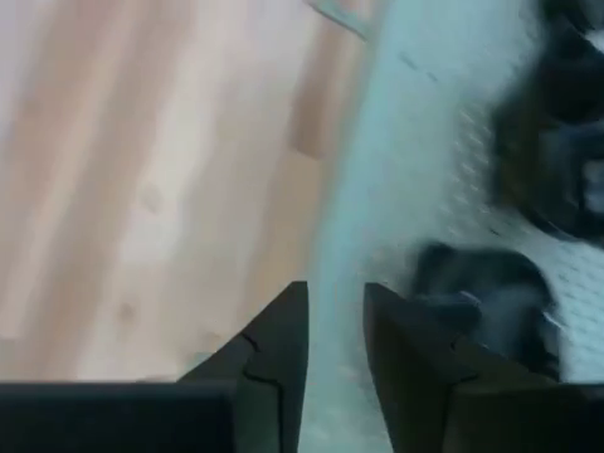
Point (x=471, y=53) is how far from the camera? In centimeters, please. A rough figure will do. Approx. 20 centimeters
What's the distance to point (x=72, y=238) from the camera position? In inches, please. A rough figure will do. Approx. 10 inches
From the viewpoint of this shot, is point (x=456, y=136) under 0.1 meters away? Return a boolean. False
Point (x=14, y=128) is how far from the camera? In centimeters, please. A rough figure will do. Approx. 25 centimeters
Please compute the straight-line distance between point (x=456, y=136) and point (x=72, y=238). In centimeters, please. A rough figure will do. Approx. 23 centimeters
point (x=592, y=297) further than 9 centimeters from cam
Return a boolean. True
